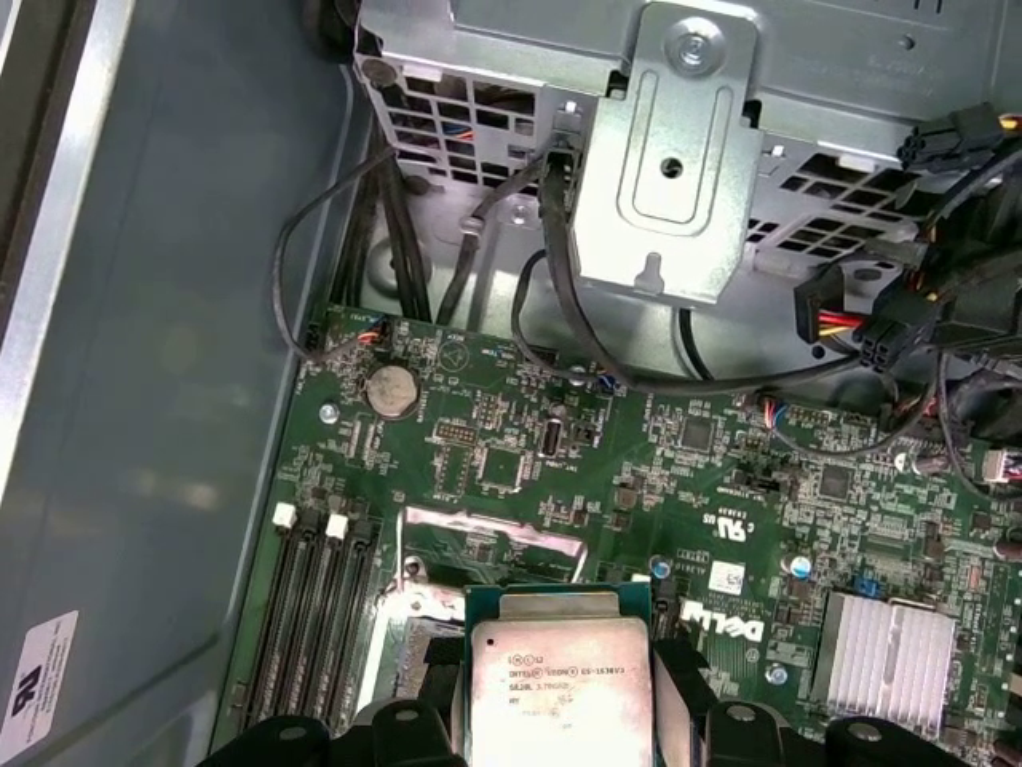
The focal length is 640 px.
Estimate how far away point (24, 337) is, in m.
0.106
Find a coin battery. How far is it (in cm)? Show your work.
Pixel: (387, 384)
Endpoints: (375, 371), (409, 413)
Size in the image = sqrt((409 - 375)^2 + (413 - 371)^2) = 54 px
True size: about 2.1 cm
Depth = focal length * true size / size in the image = 640 * 2.1 / 54 = 24.9 cm
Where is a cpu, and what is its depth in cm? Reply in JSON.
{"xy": [561, 679], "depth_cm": 14.6}
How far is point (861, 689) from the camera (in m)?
0.237
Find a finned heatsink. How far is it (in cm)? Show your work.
Pixel: (887, 646)
Endpoints: (819, 652), (947, 677)
Size in the image = sqrt((947 - 819)^2 + (677 - 652)^2) = 130 px
True size: about 4.7 cm
Depth = focal length * true size / size in the image = 640 * 4.7 / 130 = 23.1 cm
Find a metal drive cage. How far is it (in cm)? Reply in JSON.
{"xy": [671, 158], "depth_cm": 17.8}
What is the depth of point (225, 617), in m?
0.240
